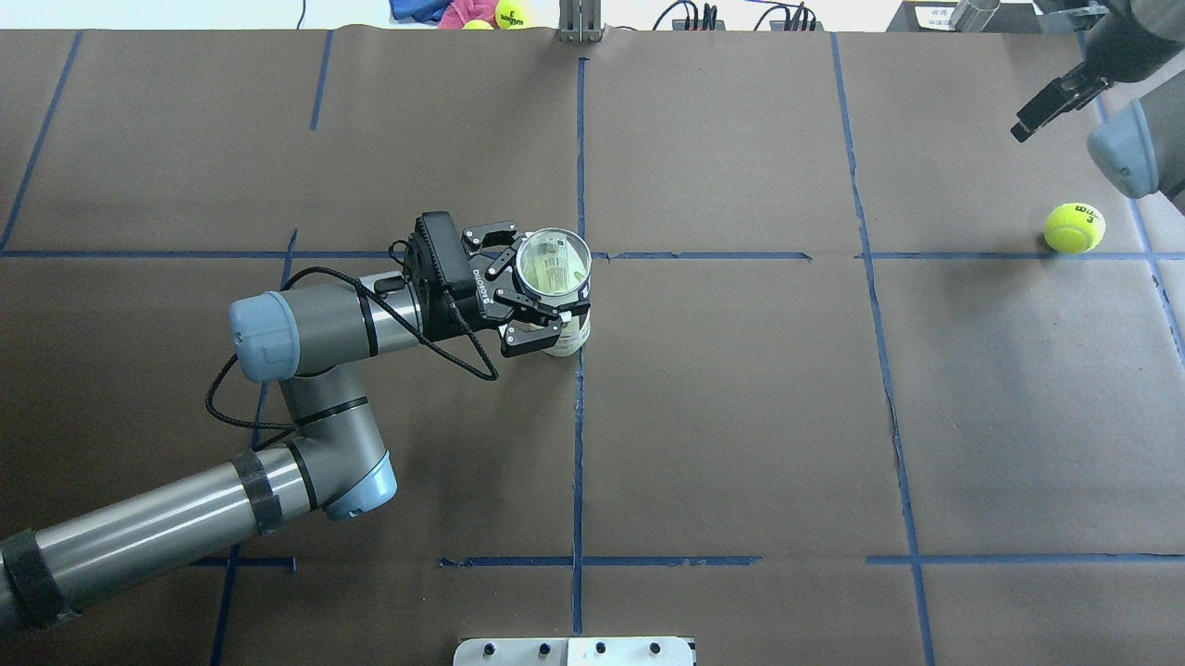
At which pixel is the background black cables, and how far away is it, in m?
(802, 18), 1.127 m
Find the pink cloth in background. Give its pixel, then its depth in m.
(460, 12), 1.159 m
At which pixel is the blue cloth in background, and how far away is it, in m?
(402, 11), 1.176 m
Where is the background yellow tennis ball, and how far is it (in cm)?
(508, 14), 112.3 cm
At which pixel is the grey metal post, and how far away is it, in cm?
(580, 20), 99.0 cm
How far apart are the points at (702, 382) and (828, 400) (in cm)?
16.1
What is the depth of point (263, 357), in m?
0.54
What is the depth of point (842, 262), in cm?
89.7
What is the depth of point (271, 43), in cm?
102.7
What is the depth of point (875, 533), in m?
0.77
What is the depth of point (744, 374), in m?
0.84
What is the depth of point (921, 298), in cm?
87.8
